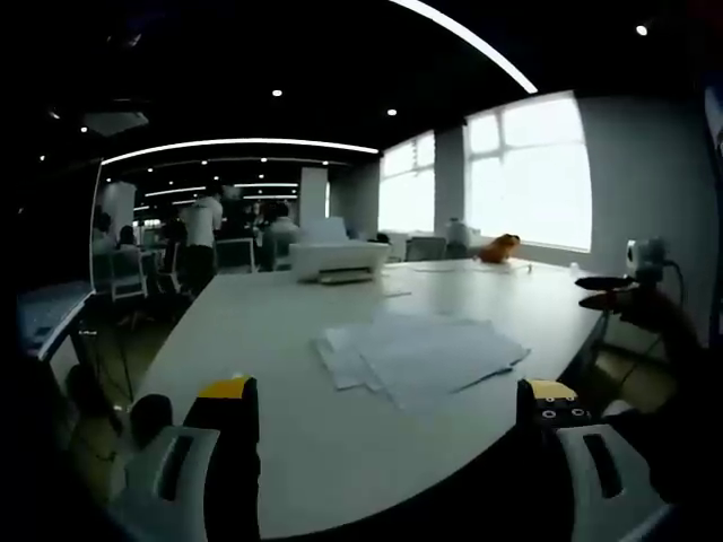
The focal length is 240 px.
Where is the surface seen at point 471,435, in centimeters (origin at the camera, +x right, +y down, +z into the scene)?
(10.1, 18.5, 21.0)

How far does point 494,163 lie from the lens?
8.387 ft

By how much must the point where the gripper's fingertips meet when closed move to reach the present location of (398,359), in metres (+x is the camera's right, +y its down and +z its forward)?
(0.029, 0.099, 0.264)

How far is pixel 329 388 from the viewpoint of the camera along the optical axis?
300 millimetres

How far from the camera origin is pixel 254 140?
3258 millimetres

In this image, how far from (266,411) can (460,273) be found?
1.146 m

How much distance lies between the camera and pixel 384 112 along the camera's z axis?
10.893ft

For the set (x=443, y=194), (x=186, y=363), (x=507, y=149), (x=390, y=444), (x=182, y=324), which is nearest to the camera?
(x=390, y=444)

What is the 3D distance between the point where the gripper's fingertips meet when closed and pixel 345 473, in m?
0.149

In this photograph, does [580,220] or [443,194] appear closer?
[580,220]

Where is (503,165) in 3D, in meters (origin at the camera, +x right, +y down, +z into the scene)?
(1.475, -1.303, 2.436)

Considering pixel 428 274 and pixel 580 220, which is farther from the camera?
pixel 580 220

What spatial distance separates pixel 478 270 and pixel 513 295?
54.2 cm

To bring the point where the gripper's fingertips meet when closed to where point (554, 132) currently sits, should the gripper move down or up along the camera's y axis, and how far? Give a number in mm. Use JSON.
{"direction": "up", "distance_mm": 1543}

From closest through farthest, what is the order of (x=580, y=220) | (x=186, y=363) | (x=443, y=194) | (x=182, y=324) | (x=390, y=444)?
(x=390, y=444), (x=186, y=363), (x=182, y=324), (x=580, y=220), (x=443, y=194)

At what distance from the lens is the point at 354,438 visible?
0.212m

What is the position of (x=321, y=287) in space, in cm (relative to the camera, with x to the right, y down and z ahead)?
(-22.9, 5.7, 87.2)

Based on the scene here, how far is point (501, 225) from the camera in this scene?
2601 millimetres

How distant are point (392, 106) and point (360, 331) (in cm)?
321.3

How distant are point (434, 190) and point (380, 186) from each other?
70.69 inches

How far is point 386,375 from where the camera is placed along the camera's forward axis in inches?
13.35

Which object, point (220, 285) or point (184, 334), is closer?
point (184, 334)

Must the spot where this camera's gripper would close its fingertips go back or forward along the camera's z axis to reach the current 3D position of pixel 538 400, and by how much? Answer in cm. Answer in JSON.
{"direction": "back", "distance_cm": 5.1}

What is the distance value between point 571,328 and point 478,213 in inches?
106.47

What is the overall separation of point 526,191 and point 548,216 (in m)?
0.393

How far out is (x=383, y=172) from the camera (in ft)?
15.870

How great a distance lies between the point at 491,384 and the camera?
302 mm
